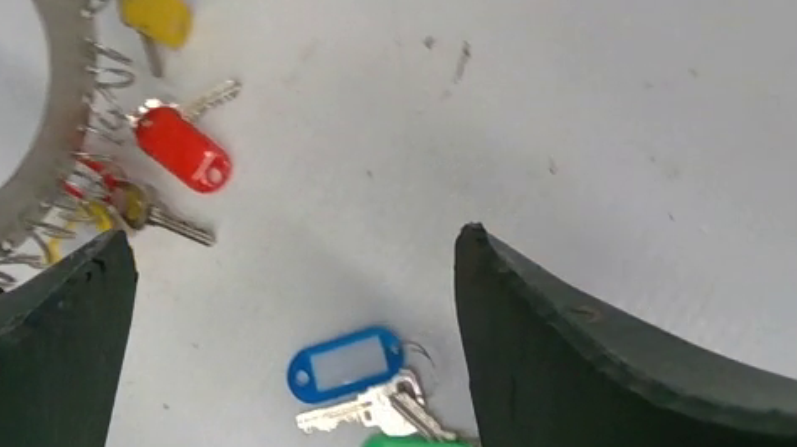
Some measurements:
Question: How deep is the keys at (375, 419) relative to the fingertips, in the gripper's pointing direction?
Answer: The keys at (375, 419) is 20 mm ahead.

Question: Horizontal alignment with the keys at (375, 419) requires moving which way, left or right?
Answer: Right, I think.

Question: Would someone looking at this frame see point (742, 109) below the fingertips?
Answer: No.

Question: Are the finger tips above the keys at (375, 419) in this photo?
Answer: Yes.

